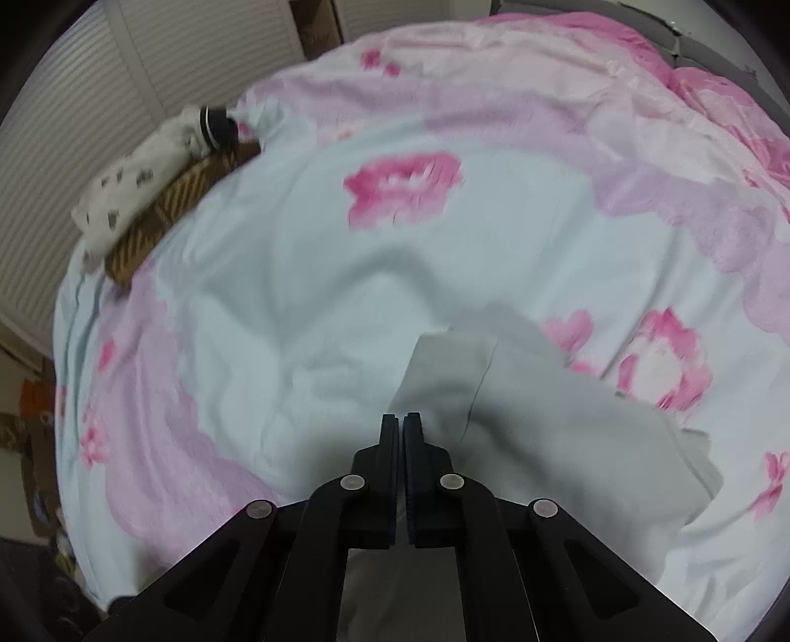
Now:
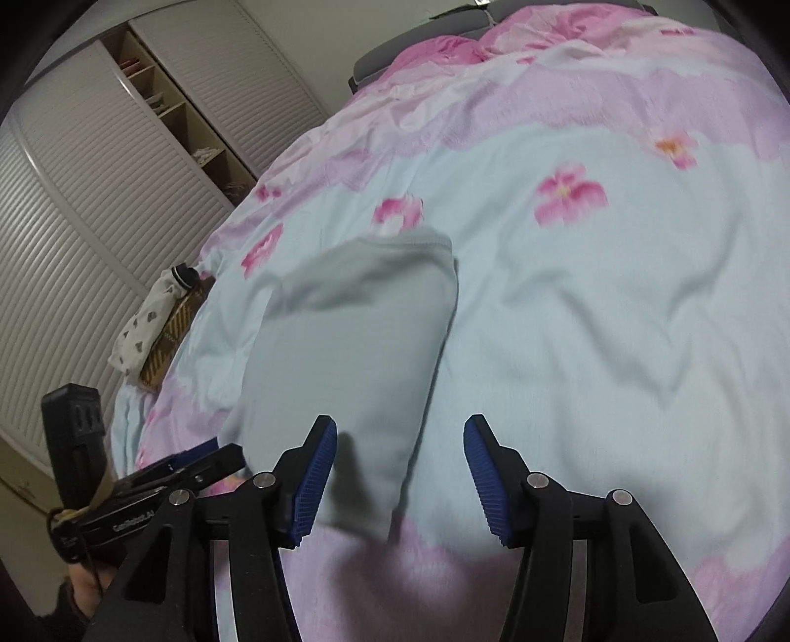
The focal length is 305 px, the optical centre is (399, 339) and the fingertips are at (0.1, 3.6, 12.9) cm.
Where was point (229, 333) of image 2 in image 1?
[280, 306]
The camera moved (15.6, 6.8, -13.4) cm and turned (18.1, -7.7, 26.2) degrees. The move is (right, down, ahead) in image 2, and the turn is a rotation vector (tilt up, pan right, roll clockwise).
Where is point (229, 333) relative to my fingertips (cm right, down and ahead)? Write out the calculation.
Same point in image 1: (280, 306)
Lens distortion: too large to triangulate
Depth by eye ~ 30.9 cm
Right of the camera ~ -19.5 cm
Down from the camera ~ -0.8 cm
Offset = (right, down, depth) - fingertips = (-19.5, -0.8, 30.9) - (0.1, 3.6, 12.9) = (-19.6, -4.4, 18.0) cm
Between the fingers? no
